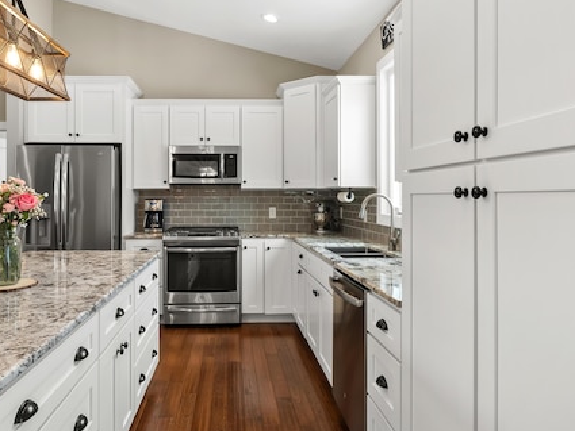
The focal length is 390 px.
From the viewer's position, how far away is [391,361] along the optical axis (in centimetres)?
159

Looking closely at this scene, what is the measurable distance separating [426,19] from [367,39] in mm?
2531

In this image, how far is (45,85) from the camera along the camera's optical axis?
1891 mm

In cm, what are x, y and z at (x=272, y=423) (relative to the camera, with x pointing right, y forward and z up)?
(-10, 227, -115)

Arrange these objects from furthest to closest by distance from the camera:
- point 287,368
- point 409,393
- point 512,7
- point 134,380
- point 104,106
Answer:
point 104,106 → point 287,368 → point 134,380 → point 409,393 → point 512,7

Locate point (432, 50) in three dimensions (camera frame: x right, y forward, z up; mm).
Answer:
(412, 1170, 481)

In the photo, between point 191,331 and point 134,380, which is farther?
point 191,331

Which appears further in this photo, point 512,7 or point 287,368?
point 287,368

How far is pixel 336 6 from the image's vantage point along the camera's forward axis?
3.10m

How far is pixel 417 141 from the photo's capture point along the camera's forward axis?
51.3 inches

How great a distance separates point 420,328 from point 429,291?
15cm

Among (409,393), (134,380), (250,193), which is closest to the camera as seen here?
(409,393)

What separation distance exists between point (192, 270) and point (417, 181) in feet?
9.35

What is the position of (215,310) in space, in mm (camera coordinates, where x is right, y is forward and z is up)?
(-713, 3828, -910)

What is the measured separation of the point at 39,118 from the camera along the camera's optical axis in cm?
354

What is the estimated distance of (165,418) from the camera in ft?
7.39

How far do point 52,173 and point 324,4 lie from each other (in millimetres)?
2816

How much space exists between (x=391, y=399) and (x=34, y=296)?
1416 millimetres

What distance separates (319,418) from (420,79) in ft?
6.34

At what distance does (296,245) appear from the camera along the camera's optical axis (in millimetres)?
3765

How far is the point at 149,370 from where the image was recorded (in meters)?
2.40

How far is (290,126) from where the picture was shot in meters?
4.01
